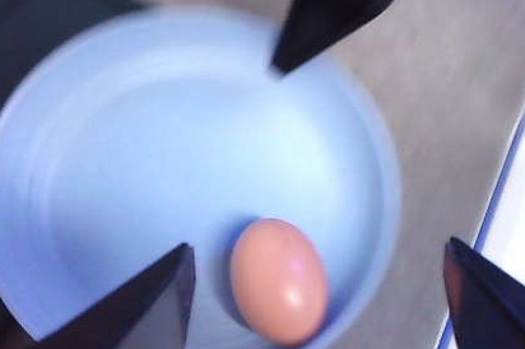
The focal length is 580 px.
Question: Tell me the width of the egg located at (277, 266) in the real world.
A) 2.3 centimeters
B) 4.9 centimeters
C) 10.5 centimeters
Answer: B) 4.9 centimeters

